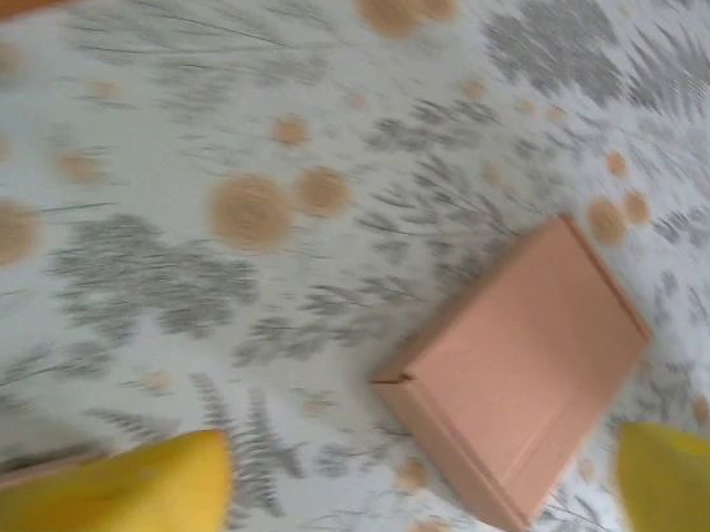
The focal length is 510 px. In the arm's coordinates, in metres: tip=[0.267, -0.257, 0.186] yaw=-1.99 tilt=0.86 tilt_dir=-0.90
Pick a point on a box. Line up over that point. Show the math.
Box: pixel (502, 388)
Where the gripper would land: (251, 431)
Gap right in the image ~ 0.115 m
Gap up in the image ~ 0.019 m
Image right, in the arm's axes = (cos(yaw), sin(yaw)) = (cos(-1.99), sin(-1.99)) = (-0.407, -0.913)
Image up, in the arm's axes = (-sin(yaw), cos(yaw)) = (0.913, -0.407)
Move = gap right * image right + gap up * image up = 0.115 * (-0.407, -0.913) + 0.019 * (0.913, -0.407) = (-0.029, -0.113) m
New position = tip + move = (0.267, -0.257) + (-0.029, -0.113) = (0.238, -0.370) m
Length of the move = sqrt((-0.029)**2 + (-0.113)**2) = 0.117 m
Lined up before moving (within 0.02 m)? 0.117 >= 0.02, so no
